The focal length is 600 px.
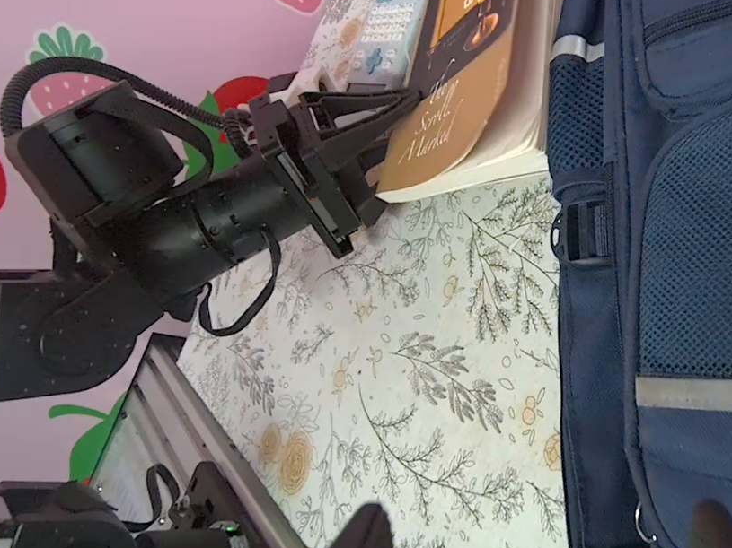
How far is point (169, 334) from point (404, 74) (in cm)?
41.0

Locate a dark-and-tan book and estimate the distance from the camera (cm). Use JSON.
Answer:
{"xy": [480, 26], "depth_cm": 35.1}

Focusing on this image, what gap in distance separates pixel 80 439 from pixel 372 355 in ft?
1.45

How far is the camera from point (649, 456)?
18.2cm

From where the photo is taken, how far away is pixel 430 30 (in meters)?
0.41

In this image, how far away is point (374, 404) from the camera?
1.396ft

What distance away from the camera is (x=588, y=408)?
240 mm

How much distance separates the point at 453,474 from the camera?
0.35 m

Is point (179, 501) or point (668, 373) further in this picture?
point (179, 501)

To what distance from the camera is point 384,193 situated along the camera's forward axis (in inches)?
15.71

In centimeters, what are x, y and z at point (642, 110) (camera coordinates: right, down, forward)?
(11.9, -6.6, 23.8)

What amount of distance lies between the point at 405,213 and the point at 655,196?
26.1 cm

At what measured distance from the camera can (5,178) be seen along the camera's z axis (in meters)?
0.65

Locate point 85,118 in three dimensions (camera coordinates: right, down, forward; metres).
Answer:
(-0.136, -0.077, 0.353)

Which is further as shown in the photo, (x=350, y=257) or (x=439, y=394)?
(x=350, y=257)

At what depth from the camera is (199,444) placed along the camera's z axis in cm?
60.3

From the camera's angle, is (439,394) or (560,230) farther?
(439,394)

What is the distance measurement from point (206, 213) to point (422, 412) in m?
0.17
